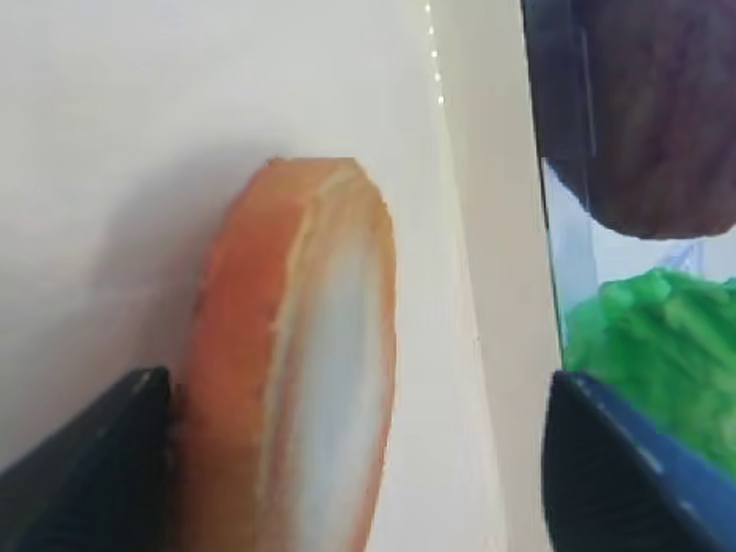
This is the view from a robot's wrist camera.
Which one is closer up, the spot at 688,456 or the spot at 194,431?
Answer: The spot at 688,456 is nearer the lens.
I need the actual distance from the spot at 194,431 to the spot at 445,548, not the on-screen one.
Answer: Just about 15.8 centimeters.
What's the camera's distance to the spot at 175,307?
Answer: 16.3 centimeters from the camera.
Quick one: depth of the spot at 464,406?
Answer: Approximately 24.9 centimeters.
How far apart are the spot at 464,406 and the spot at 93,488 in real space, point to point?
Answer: Close to 17.4 centimeters.
